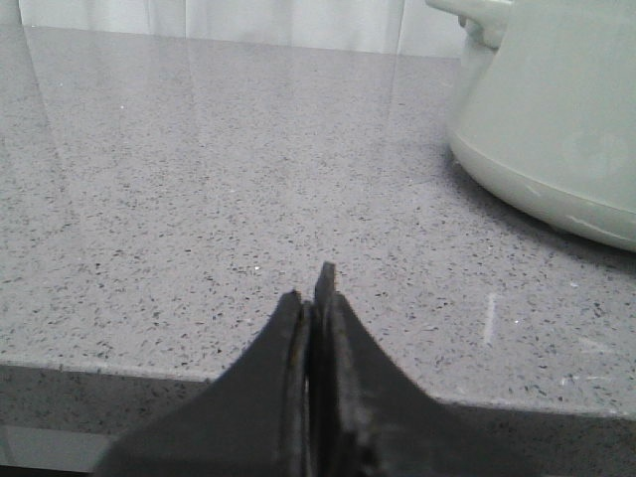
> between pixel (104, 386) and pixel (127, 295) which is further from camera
pixel (127, 295)
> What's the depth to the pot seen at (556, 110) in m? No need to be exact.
0.25
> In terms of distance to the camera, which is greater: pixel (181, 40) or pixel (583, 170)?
pixel (181, 40)
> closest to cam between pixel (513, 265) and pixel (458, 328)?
pixel (458, 328)
